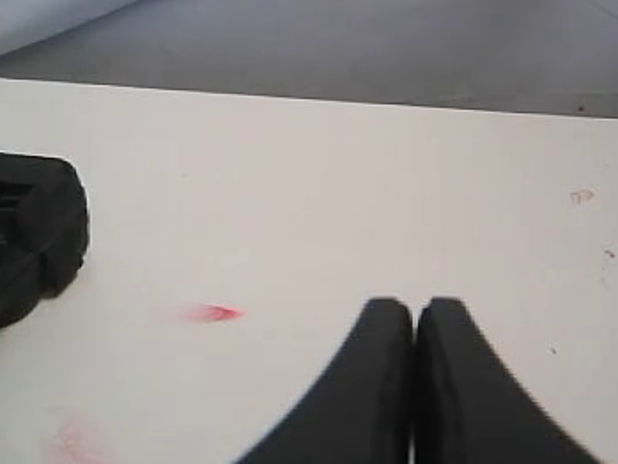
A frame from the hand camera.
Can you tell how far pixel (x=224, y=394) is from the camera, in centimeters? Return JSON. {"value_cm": 42.9}
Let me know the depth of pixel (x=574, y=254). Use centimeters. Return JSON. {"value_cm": 51.9}
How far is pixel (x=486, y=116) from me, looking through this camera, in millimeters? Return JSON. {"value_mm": 696}
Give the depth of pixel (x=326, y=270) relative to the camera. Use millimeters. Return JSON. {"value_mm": 514}
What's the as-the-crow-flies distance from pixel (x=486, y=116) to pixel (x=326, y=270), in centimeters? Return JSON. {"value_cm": 25.3}
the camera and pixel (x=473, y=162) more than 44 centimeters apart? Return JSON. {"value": true}
